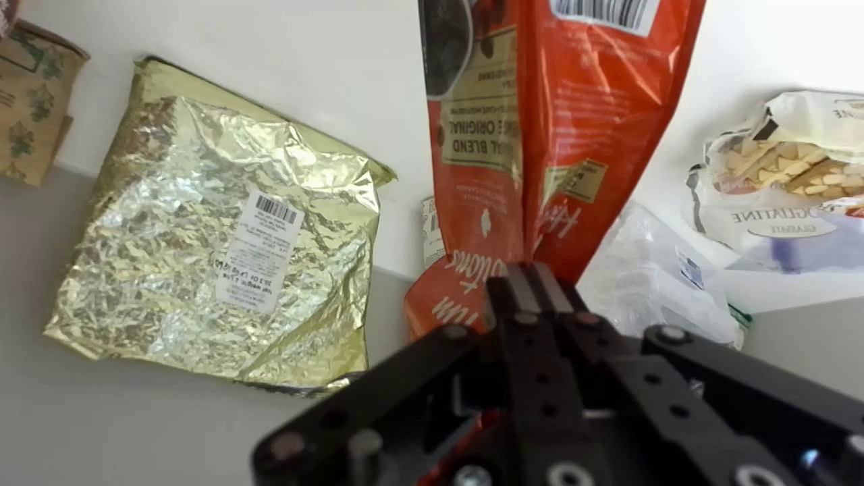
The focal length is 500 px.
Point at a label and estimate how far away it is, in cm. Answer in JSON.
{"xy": [250, 279], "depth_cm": 46.2}
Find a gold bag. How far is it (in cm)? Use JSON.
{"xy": [208, 154], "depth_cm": 44.9}
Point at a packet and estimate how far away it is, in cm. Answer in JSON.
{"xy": [775, 183], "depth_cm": 47.5}
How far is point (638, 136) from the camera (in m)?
0.15
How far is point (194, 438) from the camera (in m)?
0.43
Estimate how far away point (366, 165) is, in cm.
54.3
